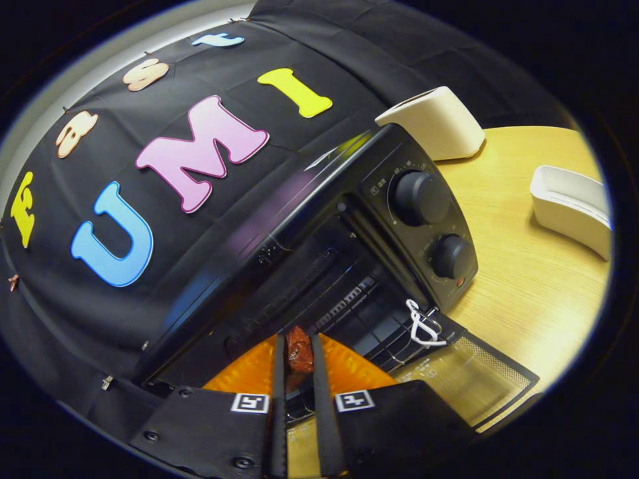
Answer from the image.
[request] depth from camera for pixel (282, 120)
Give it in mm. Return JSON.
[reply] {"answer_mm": 610}
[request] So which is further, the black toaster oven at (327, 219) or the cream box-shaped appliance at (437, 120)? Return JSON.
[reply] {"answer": "cream box-shaped appliance"}
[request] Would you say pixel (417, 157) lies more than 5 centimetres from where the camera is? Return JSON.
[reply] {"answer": true}
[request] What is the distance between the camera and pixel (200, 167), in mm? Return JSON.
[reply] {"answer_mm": 546}
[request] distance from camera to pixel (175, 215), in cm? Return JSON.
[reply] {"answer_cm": 53.4}
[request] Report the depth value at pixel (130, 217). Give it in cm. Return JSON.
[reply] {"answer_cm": 47.5}
